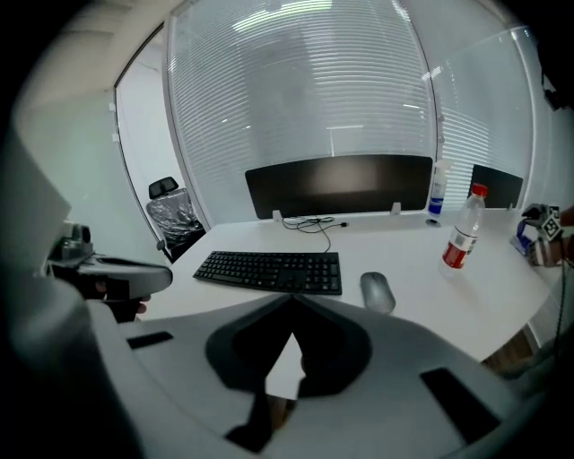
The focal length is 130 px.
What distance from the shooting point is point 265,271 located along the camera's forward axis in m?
0.35

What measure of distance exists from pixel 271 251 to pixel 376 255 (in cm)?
32.5

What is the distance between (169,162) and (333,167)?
2.21 meters

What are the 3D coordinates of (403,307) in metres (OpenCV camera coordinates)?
(0.229, 0.158, 0.203)

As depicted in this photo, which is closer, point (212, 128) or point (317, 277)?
point (317, 277)

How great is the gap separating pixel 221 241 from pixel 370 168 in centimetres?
69.1

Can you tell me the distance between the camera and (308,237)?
0.48 metres

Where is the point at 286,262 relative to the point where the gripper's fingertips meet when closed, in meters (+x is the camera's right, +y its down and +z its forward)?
(-0.003, 0.038, 0.254)

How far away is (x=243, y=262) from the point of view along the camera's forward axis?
39.6cm

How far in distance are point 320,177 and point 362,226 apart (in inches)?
9.74

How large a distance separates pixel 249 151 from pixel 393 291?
698mm

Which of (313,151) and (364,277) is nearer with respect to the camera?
(364,277)

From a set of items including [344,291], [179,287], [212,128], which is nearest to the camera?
[344,291]

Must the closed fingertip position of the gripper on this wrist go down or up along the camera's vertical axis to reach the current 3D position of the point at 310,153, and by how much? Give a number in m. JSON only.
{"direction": "up", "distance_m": 0.356}

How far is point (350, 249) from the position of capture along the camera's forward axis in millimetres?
386

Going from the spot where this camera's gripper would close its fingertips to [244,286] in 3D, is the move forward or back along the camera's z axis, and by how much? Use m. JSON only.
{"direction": "forward", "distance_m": 0.216}

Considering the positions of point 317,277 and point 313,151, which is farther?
point 313,151

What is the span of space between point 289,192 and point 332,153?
235 millimetres

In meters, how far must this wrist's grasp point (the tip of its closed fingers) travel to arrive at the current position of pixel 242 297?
0.25

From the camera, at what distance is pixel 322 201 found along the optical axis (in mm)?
550

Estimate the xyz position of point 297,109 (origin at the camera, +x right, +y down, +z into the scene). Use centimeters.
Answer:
(2.8, -46.2, 42.4)

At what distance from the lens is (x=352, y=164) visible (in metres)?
0.45

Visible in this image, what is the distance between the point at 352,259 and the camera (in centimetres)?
35.1

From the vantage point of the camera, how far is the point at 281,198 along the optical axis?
58.0cm

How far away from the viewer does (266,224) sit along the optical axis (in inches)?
24.96

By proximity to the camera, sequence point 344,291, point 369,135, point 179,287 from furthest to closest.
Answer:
point 369,135
point 179,287
point 344,291

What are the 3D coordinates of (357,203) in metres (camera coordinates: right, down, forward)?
(0.280, -0.104, 0.525)
